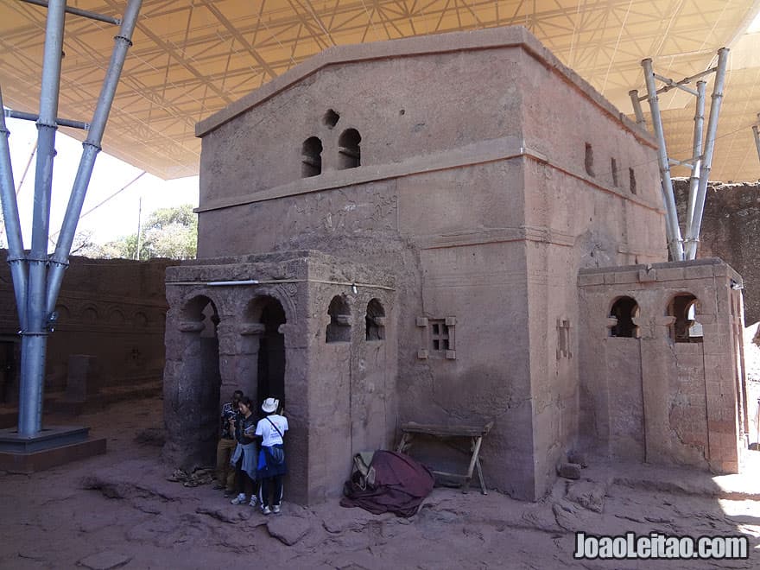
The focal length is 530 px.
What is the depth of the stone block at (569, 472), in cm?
802.3
